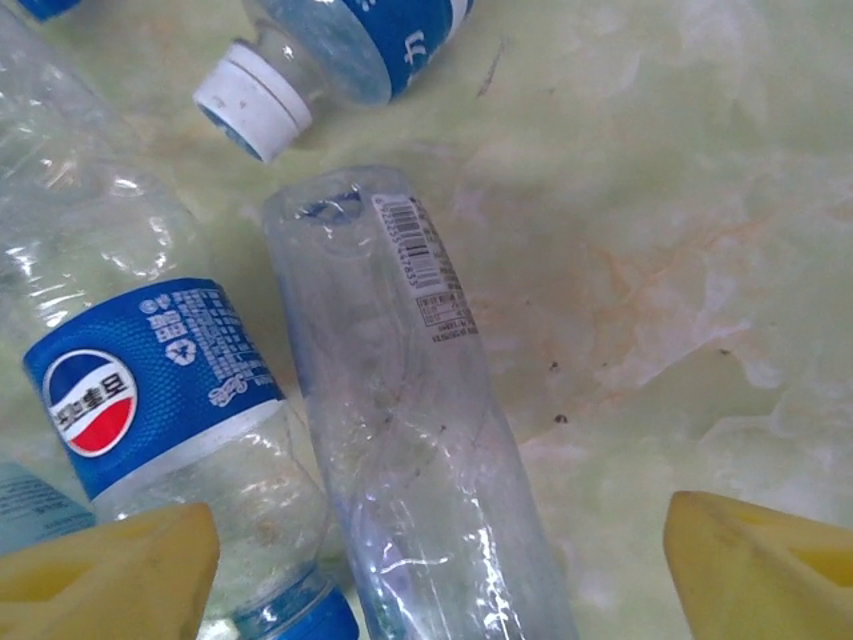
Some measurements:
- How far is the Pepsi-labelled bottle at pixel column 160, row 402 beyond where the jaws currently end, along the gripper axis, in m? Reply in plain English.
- Along the tool axis, the Pepsi-labelled bottle at pixel column 160, row 402 sits beyond the tool tip by 0.040m.
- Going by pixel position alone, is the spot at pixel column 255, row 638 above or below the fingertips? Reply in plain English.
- In the photo, the spot at pixel column 255, row 638 is below the fingertips.
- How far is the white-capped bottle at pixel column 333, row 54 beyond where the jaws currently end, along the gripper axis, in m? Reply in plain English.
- Along the tool axis, the white-capped bottle at pixel column 333, row 54 sits beyond the tool tip by 0.104m.
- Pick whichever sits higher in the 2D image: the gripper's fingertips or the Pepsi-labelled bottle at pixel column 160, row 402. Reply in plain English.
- In the 2D image, the Pepsi-labelled bottle at pixel column 160, row 402 appears higher than the gripper's fingertips.
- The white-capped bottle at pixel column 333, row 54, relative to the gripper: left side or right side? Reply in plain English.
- The lateral correction needed for the white-capped bottle at pixel column 333, row 54 is to the left.
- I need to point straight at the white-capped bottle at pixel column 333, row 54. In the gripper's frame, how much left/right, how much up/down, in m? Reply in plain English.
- In the gripper's own frame, pointing the fingers straight at the white-capped bottle at pixel column 333, row 54 calls for a shift of 0.031m to the left and 0.080m up.
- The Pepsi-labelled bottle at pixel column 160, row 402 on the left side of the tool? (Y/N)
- Y
